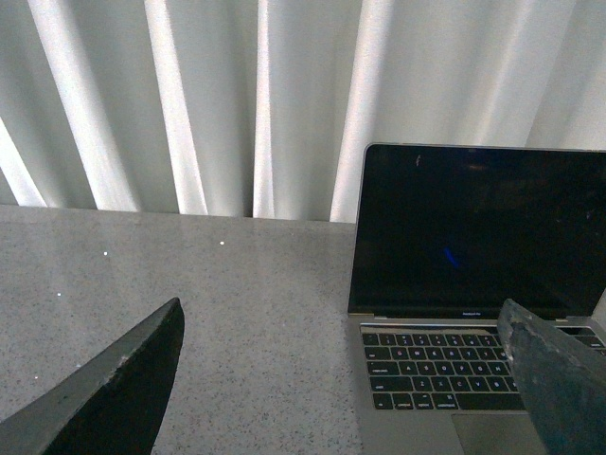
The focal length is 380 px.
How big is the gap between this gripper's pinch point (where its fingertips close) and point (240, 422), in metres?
0.285

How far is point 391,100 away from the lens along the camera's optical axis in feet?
1.806

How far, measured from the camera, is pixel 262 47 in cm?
47.5

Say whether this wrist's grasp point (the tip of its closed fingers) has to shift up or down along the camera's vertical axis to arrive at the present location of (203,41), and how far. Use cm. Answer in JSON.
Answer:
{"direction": "up", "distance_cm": 27.1}

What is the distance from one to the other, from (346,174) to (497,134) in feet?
0.743

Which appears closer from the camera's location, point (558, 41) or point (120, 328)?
point (120, 328)

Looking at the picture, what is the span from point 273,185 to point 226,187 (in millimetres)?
79

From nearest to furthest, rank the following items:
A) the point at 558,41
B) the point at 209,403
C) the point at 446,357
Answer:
1. the point at 209,403
2. the point at 446,357
3. the point at 558,41

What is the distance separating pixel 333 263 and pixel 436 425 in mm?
258

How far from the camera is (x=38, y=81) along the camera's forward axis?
1.833ft

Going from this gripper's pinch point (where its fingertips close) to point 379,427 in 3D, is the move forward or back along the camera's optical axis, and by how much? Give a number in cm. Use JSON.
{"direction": "forward", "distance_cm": 23.1}

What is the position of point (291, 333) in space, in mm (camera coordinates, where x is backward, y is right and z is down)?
(-430, -13, 114)

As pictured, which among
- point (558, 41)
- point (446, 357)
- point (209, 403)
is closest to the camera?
point (209, 403)

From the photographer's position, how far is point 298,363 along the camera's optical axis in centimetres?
39.4

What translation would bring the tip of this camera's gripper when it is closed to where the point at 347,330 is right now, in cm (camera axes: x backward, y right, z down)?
(-33.2, 4.2, 9.0)

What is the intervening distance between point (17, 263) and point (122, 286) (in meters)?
0.167

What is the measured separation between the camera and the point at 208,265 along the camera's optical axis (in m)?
0.528

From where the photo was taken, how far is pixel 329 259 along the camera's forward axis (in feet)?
1.811

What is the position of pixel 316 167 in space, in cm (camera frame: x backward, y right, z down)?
(-62.7, 2.3, -10.8)

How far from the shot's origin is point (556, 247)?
16.20 inches

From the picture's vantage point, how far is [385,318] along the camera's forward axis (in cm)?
44.8

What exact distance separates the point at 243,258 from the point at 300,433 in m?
0.270

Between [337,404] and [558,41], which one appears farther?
[558,41]

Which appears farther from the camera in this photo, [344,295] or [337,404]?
[344,295]

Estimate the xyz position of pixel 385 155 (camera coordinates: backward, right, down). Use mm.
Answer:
(-356, 78, -72)

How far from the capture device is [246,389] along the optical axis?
0.365m

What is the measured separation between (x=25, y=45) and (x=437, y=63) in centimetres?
58.4
